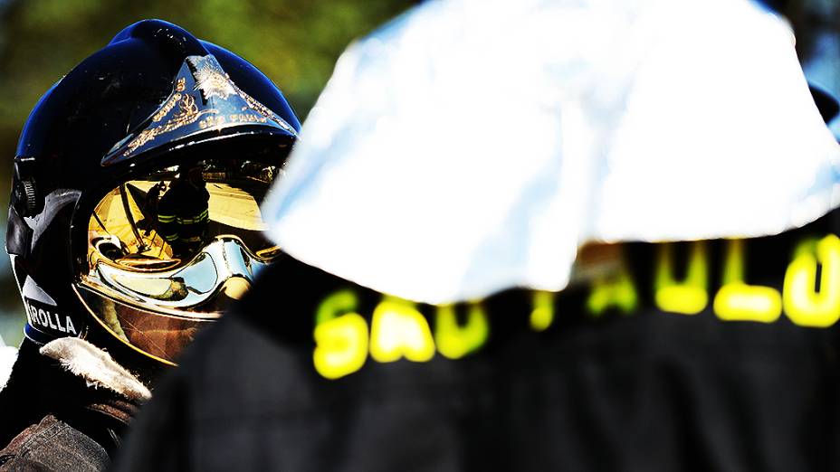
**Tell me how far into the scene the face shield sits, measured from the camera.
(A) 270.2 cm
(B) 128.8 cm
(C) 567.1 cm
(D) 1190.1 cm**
B

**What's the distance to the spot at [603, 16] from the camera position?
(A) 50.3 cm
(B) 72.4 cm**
B

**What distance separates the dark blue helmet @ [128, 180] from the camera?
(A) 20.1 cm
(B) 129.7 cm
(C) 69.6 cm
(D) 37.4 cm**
B

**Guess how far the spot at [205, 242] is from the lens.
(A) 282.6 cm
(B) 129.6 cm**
B

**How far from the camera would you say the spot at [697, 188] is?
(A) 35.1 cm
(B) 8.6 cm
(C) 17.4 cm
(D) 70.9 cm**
D

